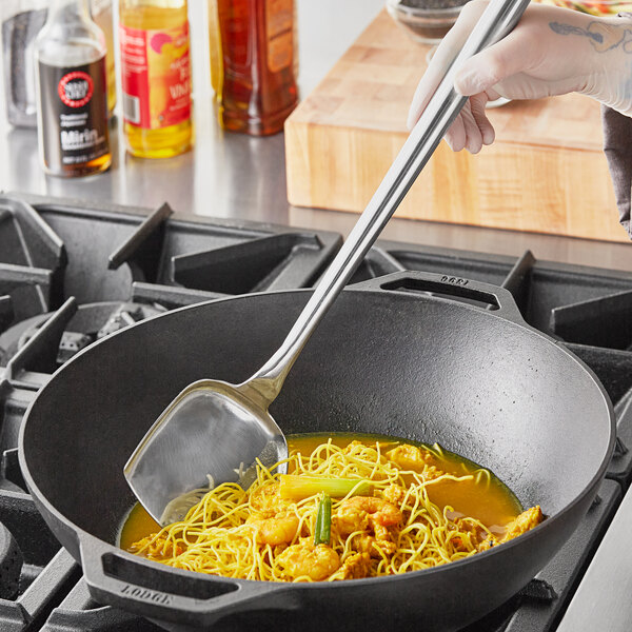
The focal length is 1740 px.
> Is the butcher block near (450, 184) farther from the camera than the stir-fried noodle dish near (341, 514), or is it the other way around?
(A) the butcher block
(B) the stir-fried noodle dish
(A) the butcher block
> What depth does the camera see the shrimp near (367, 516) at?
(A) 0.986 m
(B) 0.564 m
(A) 0.986 m
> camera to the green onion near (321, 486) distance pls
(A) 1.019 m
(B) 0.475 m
(A) 1.019 m
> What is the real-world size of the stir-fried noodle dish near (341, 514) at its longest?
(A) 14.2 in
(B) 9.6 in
(B) 9.6 in
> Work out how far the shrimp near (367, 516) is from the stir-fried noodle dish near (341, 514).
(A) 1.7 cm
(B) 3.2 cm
(A) 1.7 cm
